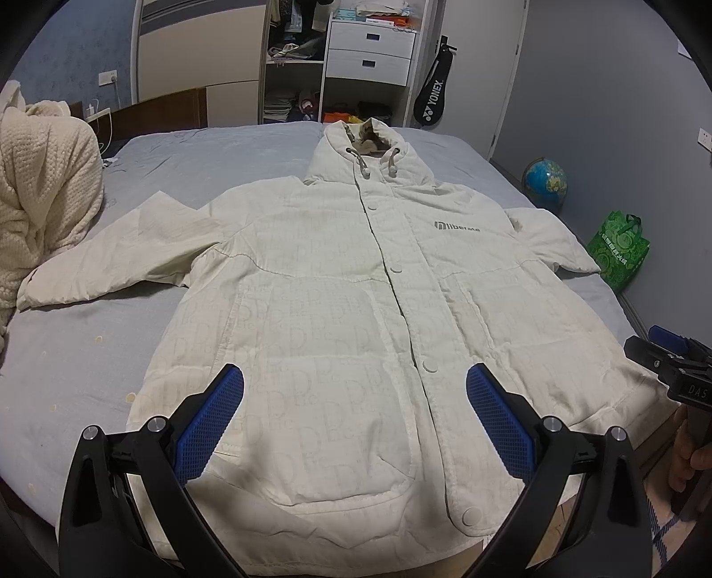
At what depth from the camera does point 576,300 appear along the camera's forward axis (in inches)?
12.10

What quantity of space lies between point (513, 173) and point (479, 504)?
249.8 cm

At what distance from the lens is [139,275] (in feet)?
0.824

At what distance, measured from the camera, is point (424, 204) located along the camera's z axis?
0.472m

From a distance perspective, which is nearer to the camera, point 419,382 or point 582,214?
point 419,382

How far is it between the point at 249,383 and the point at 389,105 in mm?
2161

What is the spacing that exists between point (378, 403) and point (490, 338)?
5.84 inches

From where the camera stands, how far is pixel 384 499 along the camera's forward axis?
140mm

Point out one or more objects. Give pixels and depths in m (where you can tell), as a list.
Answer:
- white hooded coat (356, 311): 0.271 m
- grey bed (200, 151): 0.680 m
- cream blanket (40, 200)

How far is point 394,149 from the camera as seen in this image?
494mm

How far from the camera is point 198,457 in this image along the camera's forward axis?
6.3 cm

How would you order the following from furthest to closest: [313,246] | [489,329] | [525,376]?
[313,246], [489,329], [525,376]

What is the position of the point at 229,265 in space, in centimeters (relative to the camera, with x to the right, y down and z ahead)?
(-14.4, -2.9, 28.7)

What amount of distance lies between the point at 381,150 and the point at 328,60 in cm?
118.3

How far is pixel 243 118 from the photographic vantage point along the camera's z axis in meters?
1.297

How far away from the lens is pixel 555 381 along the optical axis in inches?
8.05

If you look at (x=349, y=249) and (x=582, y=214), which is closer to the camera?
(x=349, y=249)

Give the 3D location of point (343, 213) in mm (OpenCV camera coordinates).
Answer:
(-21, -124, 424)
